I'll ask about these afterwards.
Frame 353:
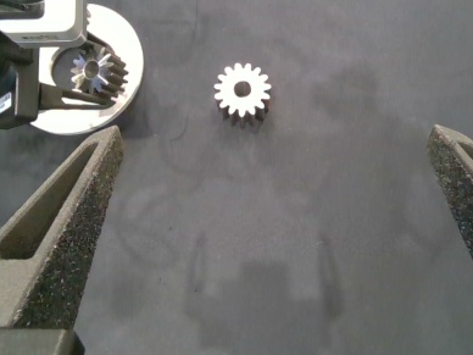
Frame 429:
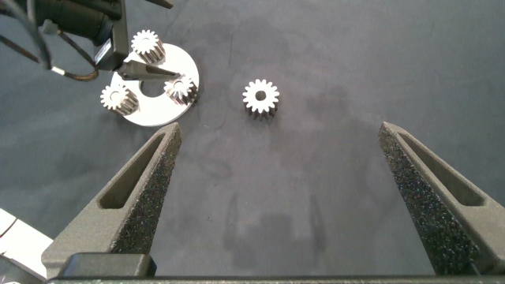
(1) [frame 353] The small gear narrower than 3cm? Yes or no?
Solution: No
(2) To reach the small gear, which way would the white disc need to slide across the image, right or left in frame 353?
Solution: Right
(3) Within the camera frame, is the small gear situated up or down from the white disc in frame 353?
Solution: Down
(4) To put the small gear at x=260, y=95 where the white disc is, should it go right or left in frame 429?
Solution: Left
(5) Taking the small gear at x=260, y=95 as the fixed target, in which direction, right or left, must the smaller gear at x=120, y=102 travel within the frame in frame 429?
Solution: Right
